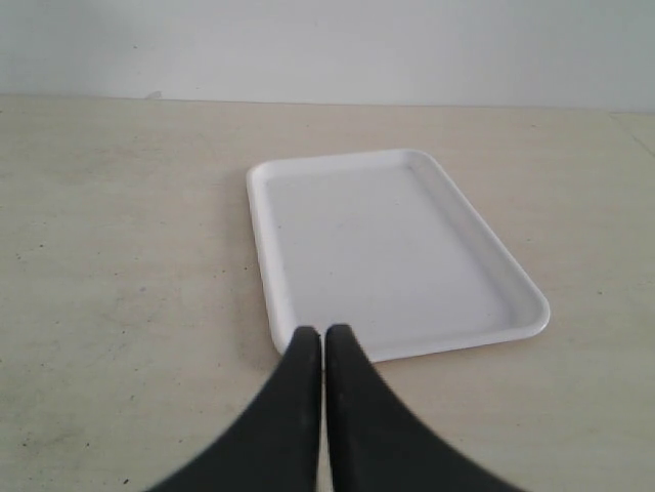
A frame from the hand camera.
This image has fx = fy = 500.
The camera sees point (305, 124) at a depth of 62.7 cm.
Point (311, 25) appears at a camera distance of 62.0 cm.
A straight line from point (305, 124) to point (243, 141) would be 8.7 cm long.
